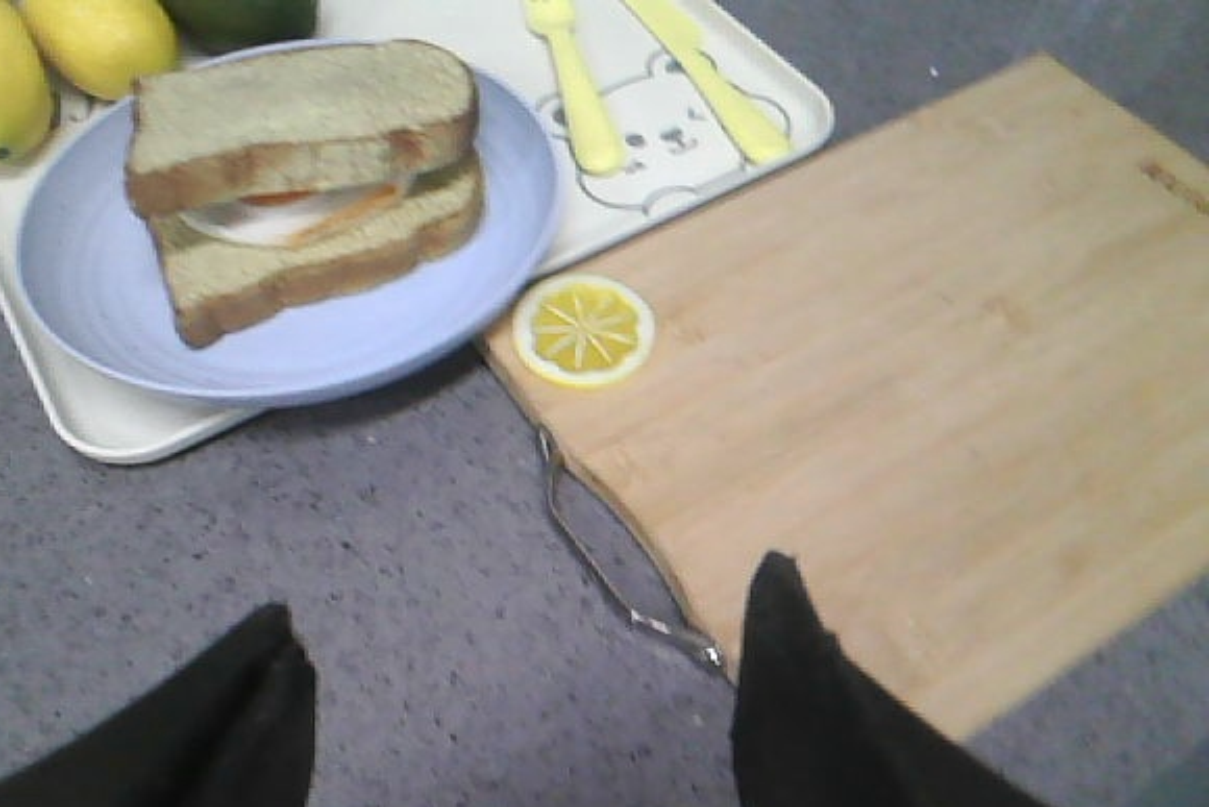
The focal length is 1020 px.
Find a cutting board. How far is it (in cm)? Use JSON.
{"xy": [924, 380], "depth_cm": 39.8}
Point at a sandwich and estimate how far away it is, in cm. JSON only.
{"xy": [299, 176], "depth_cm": 39.5}
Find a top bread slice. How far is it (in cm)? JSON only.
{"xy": [363, 113], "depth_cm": 40.9}
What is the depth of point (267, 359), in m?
0.411
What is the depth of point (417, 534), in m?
0.381
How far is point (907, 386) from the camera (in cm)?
39.7
